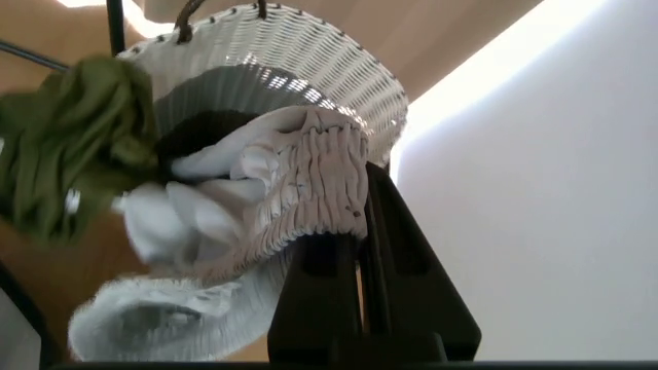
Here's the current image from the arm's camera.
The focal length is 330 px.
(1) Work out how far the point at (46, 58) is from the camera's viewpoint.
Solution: 683 millimetres
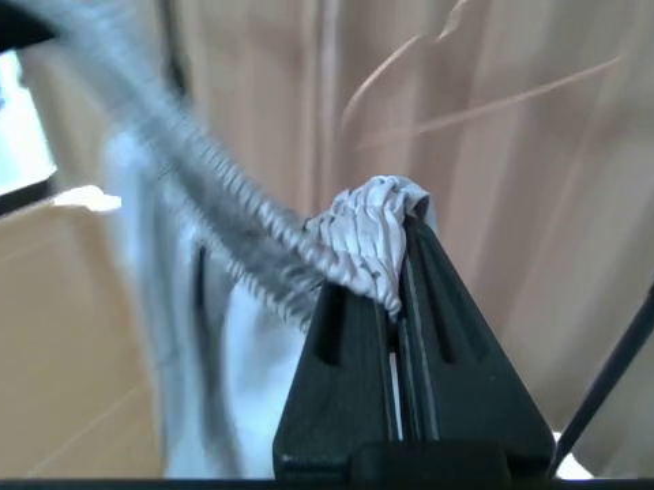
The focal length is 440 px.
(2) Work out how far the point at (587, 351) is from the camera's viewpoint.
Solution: 849 millimetres
